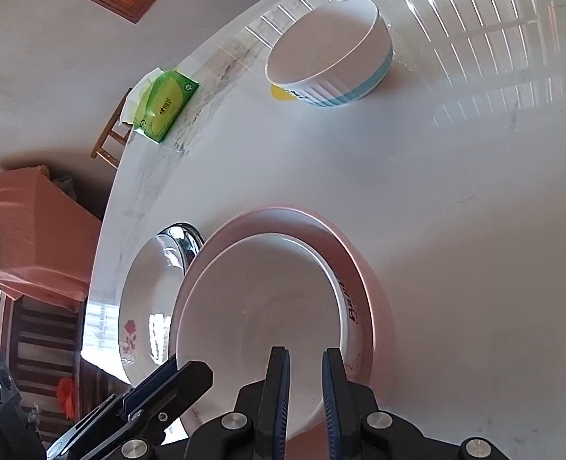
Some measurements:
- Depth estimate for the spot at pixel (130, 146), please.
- 73.6 cm.
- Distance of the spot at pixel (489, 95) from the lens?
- 18.8 cm.
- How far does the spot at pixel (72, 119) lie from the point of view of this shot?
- 155.7 cm.
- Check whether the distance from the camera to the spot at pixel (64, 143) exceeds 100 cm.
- Yes.
